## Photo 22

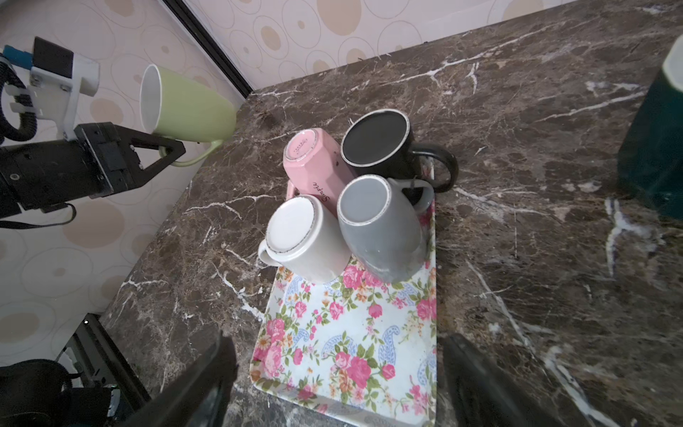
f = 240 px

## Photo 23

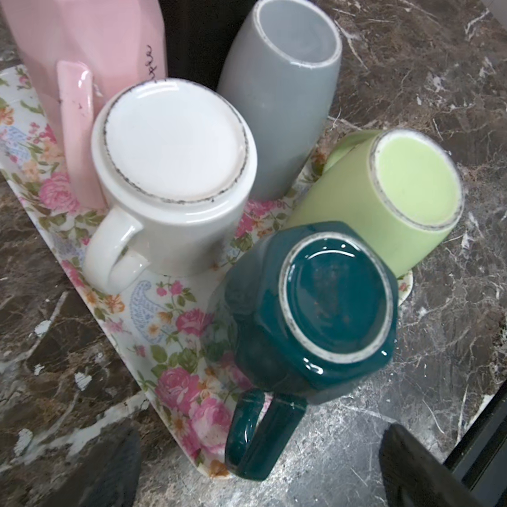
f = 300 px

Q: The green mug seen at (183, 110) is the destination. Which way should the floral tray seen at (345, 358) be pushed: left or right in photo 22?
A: Left.
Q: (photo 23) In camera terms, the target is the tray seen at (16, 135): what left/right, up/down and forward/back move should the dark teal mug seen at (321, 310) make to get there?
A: Left by 194 mm, then up by 103 mm, then forward by 103 mm.
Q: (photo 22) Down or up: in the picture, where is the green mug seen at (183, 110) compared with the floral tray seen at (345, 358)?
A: Up.
